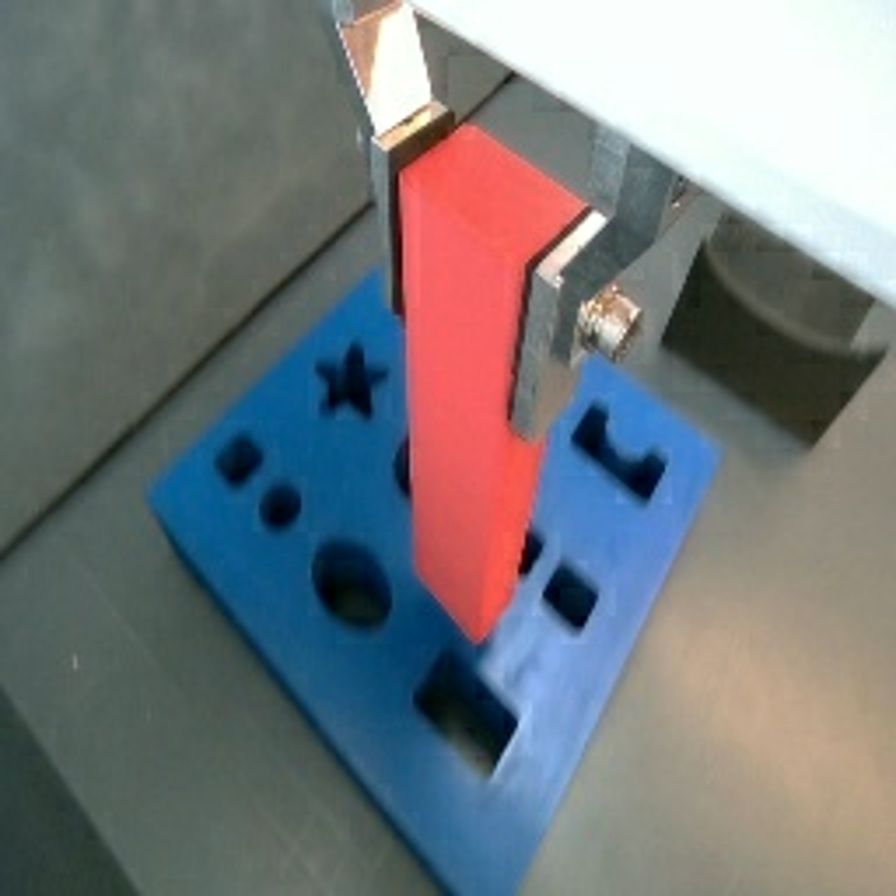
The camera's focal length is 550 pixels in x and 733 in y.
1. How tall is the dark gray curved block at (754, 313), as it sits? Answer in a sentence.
It stands 6.2 cm high.
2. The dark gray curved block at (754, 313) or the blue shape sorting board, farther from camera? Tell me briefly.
the dark gray curved block
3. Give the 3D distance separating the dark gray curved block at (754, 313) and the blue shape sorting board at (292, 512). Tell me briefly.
Roughly 31.3 cm.
